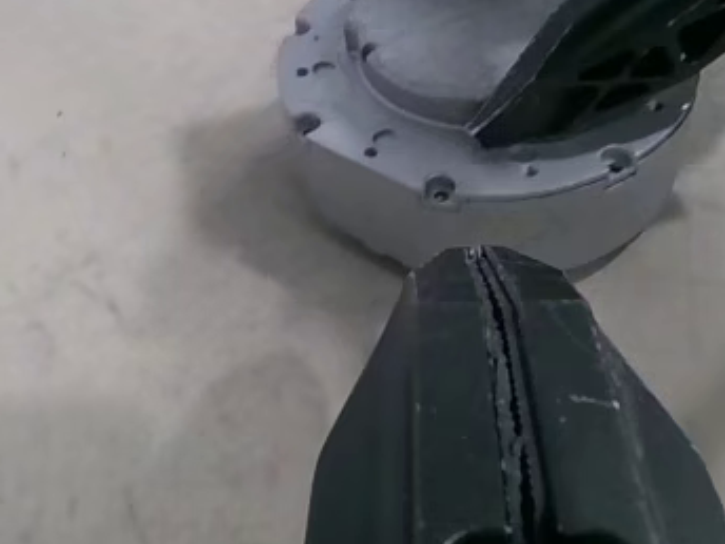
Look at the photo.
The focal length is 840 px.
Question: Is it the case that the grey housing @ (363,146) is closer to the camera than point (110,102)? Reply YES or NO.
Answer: YES

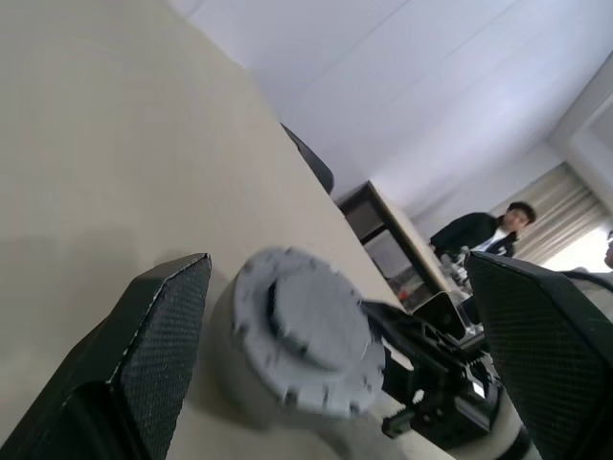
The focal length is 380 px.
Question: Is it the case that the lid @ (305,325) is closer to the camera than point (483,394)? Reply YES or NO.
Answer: YES

